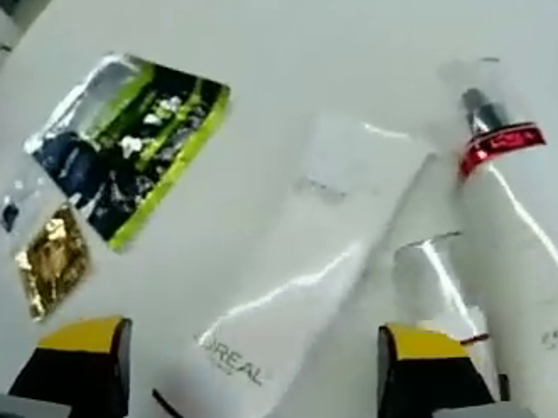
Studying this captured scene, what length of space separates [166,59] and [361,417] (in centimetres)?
26.2

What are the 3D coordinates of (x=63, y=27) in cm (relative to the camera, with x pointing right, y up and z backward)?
(-26.9, 22.3, -34.5)

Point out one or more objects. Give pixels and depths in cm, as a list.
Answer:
- red-collared bottle (530, 280): 9.7 cm
- white tube (268, 305): 13.2 cm

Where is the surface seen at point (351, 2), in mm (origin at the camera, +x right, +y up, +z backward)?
(55, 142, -217)

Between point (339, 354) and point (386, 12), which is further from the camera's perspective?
point (386, 12)

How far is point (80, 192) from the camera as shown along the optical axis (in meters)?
0.21

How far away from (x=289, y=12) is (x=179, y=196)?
6.01 inches

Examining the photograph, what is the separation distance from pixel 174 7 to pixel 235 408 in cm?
31.2

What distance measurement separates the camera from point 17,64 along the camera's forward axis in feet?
1.15

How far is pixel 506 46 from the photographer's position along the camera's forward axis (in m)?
0.17

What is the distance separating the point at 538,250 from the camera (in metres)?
0.10

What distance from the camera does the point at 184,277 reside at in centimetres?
17.3

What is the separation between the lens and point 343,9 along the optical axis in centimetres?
21.5

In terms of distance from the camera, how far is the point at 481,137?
0.12 m

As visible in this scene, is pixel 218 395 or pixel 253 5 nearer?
pixel 218 395

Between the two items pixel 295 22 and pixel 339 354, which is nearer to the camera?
pixel 339 354

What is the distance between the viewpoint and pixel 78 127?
0.24 m

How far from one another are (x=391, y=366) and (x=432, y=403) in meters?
0.02
